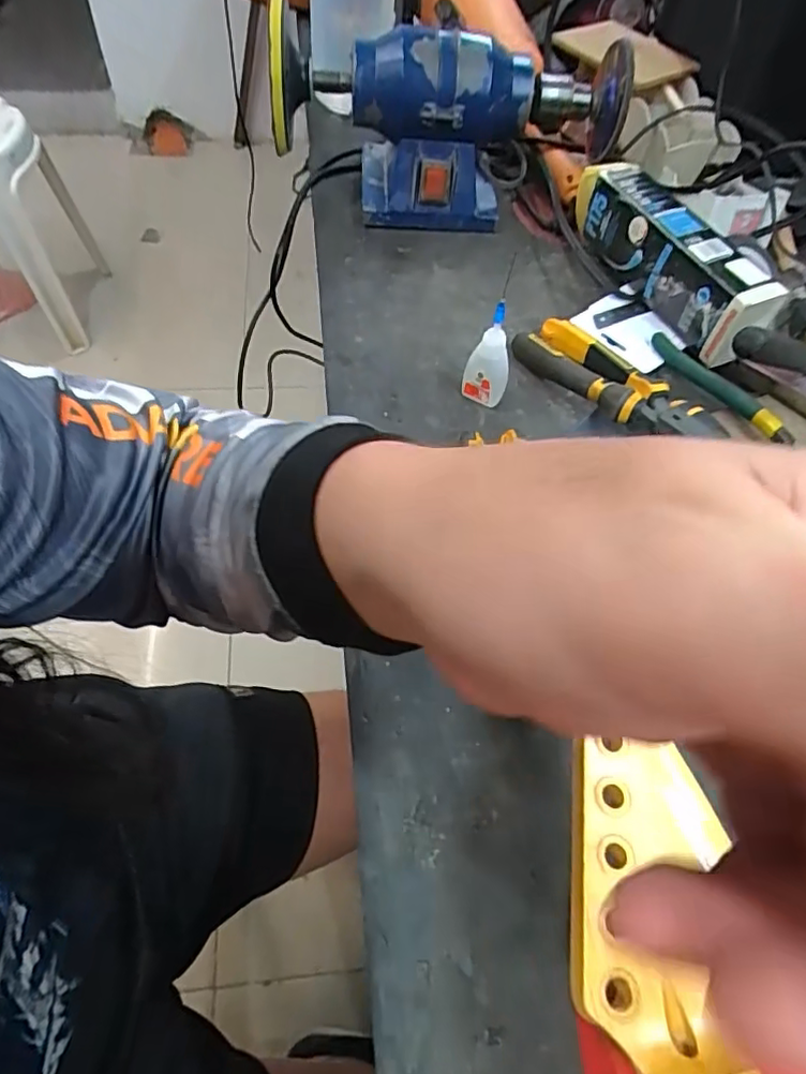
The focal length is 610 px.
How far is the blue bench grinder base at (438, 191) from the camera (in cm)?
61.7
